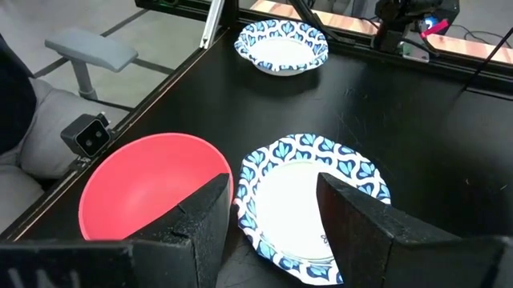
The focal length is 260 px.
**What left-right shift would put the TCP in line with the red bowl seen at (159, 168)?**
The off-center distance of the red bowl seen at (159, 168) from the gripper centerline is 13.1 cm left.

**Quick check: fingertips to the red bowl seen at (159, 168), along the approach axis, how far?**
Counting only the direction the gripper points, the red bowl seen at (159, 168) is ahead of the jaw tips by 19.9 cm.

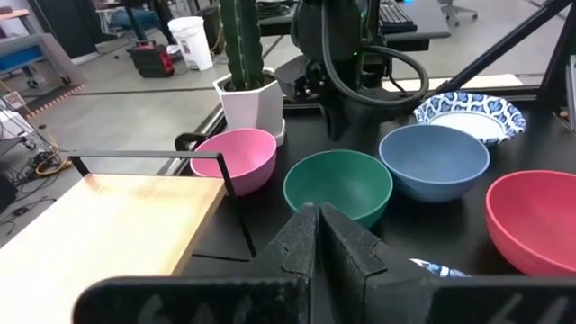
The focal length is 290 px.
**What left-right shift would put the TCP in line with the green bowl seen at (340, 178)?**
The off-center distance of the green bowl seen at (340, 178) from the gripper centerline is 6.9 cm right.

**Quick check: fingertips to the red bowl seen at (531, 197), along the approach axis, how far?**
Counting only the direction the gripper points, the red bowl seen at (531, 197) is ahead of the jaw tips by 24.2 cm.

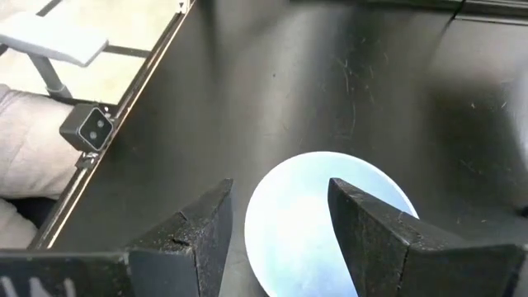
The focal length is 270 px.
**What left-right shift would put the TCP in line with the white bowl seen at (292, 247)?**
The off-center distance of the white bowl seen at (292, 247) from the gripper centerline is 2.0 cm right.

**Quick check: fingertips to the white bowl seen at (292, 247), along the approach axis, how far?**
Counting only the direction the gripper points, the white bowl seen at (292, 247) is ahead of the jaw tips by 13.1 cm.

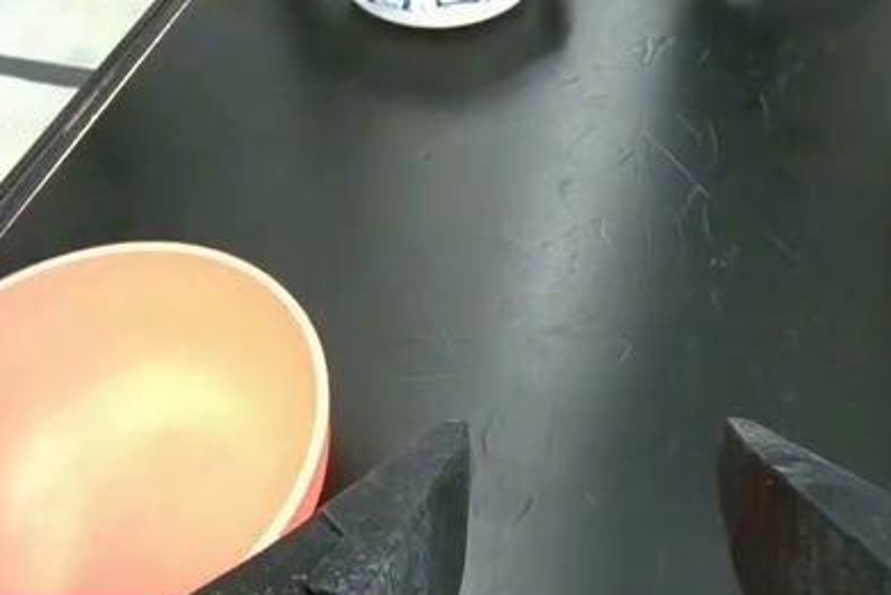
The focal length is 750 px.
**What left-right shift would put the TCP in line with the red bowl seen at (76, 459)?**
The off-center distance of the red bowl seen at (76, 459) from the gripper centerline is 19.2 cm left.

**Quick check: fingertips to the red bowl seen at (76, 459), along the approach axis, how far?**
Counting only the direction the gripper points, the red bowl seen at (76, 459) is ahead of the jaw tips by 15.7 cm.

